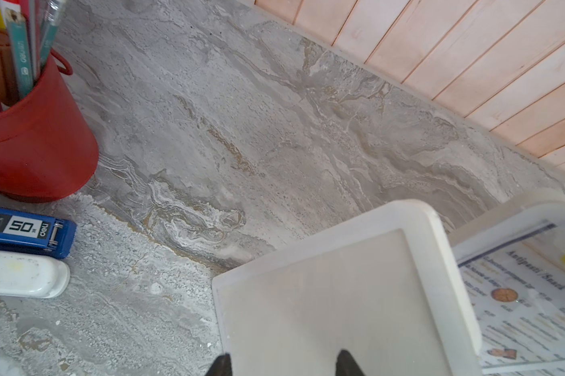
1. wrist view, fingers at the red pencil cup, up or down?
up
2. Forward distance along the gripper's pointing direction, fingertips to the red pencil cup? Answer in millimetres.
117
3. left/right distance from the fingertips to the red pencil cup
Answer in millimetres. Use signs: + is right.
-173
